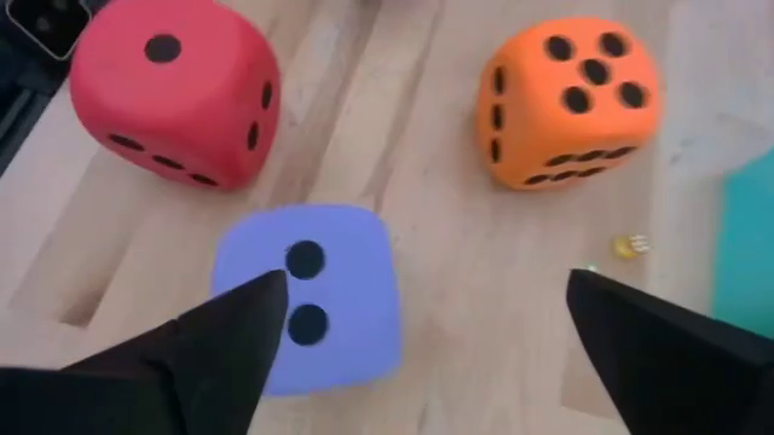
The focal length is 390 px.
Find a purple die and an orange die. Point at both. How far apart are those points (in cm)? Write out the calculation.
Purple die: pixel (323, 242), depth ≈ 16.4 cm
Orange die: pixel (569, 110), depth ≈ 19.9 cm
Gap in the image plane ≈ 13.5 cm
Depth gap = 19.9 - 16.4 = 3.5 cm
Straight-line distance = √(gap in the image plane² + depth gap²) = √(13.5² + 3.5²) = 13.9 cm
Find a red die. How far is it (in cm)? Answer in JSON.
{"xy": [175, 71], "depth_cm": 18.0}
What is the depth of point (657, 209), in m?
0.277
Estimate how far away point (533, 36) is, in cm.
20.7
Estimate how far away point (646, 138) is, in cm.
21.5
